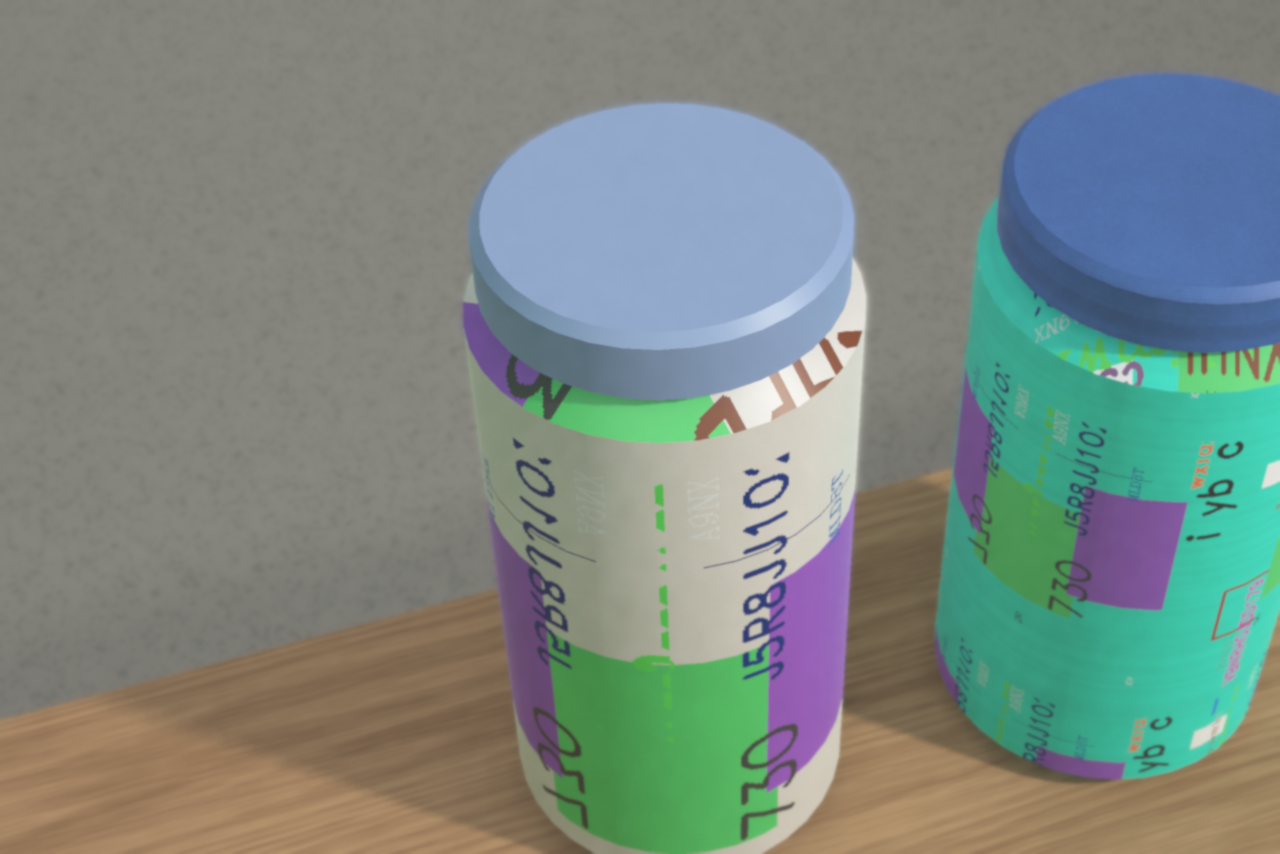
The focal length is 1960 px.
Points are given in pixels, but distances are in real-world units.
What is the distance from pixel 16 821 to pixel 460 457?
1.354 meters

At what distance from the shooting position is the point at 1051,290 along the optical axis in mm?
345

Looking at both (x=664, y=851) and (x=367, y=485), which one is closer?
(x=664, y=851)

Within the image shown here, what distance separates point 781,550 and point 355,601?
1.352 m

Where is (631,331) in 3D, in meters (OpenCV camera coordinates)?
(-0.001, -0.015, 0.309)

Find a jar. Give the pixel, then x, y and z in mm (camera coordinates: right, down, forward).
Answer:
(1120, 431), at (86, 1, 351)

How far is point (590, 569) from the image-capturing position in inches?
13.60

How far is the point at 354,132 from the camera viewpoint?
214.3 cm

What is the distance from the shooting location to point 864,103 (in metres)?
2.147

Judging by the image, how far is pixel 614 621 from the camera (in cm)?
35.4

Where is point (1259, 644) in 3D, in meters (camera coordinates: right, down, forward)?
(0.129, 0.045, 0.407)

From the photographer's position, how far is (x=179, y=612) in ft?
5.460

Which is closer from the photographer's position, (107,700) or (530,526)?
(530,526)

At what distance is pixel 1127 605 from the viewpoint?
381mm

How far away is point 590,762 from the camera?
1.277 ft

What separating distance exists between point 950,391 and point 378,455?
0.533 metres

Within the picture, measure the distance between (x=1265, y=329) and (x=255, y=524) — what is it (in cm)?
147.2

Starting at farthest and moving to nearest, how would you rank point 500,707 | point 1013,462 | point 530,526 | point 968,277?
point 968,277
point 500,707
point 1013,462
point 530,526
